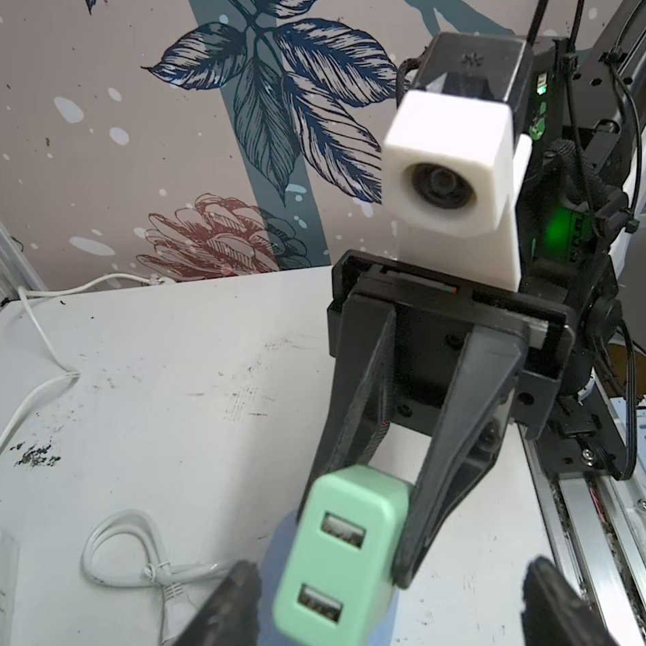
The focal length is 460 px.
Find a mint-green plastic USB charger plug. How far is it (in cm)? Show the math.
Position in the image: (335, 586)
Edges: (293, 545), (390, 575)
Span in pixels = √((390 − 293)² + (575 − 545)²) = 102 px
Physical span ≈ 2.7 cm
Depth = focal length × physical span ÷ span in pixels = 460 × 2.7 ÷ 102 = 12.2 cm
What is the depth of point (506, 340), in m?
0.161
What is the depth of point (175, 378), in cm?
53.1
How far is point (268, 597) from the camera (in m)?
0.323
